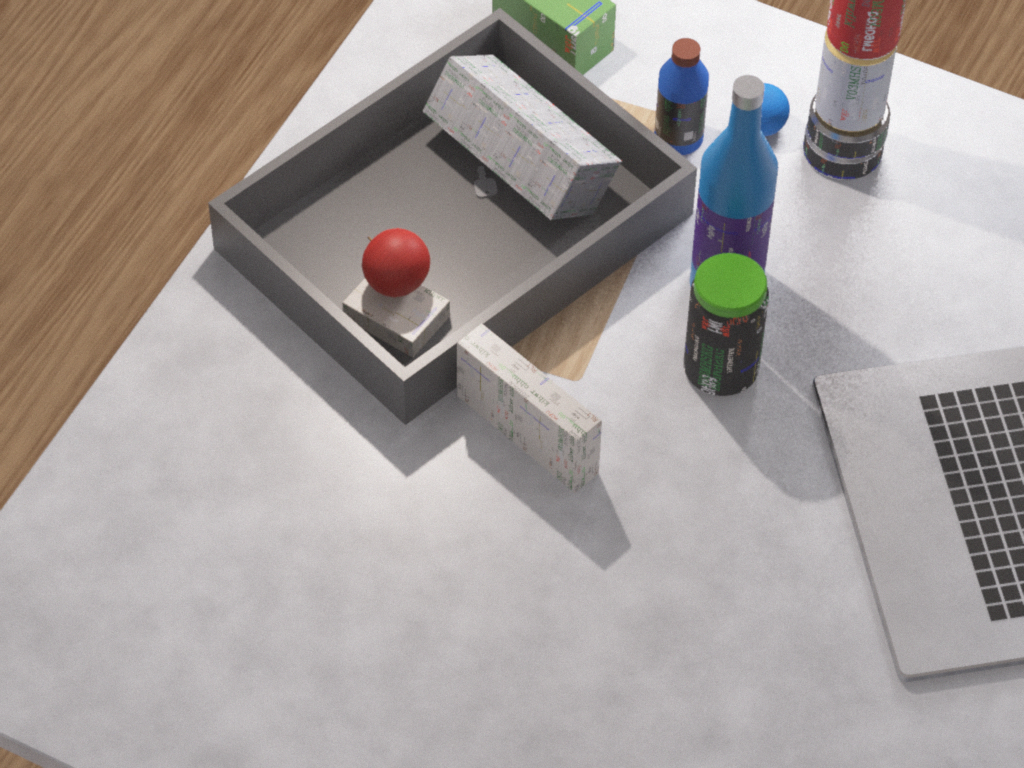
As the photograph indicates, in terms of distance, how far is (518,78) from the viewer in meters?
3.039

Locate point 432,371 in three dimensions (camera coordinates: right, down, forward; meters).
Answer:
(-0.078, -0.012, 2.822)

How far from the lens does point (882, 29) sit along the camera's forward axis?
2.862m

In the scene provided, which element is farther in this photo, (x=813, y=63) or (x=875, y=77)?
(x=813, y=63)

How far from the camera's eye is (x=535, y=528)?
9.134 feet

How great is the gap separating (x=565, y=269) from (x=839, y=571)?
41.2 cm

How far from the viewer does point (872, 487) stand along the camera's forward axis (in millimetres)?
2801

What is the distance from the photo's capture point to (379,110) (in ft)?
9.900

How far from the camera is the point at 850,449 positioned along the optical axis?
9.275 ft

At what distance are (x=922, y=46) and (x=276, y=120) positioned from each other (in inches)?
36.15

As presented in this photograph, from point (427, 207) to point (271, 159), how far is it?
0.179m

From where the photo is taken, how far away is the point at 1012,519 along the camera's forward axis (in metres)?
2.780

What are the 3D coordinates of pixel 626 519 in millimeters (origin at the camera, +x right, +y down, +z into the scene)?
(111, 131, 2791)

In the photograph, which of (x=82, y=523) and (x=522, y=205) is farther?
(x=522, y=205)

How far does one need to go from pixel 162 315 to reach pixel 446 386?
30.6cm

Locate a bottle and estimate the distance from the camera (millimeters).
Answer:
[682,97], 2985 millimeters

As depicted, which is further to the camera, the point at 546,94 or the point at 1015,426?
the point at 546,94

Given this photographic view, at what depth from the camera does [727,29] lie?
3167 millimetres
